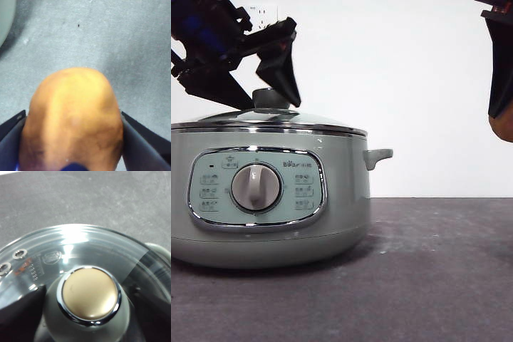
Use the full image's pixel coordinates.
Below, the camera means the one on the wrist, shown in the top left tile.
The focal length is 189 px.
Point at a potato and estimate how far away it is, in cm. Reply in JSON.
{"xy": [72, 121], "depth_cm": 8.9}
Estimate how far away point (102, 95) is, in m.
0.100
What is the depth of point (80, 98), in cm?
9.5
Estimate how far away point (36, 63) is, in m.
0.293
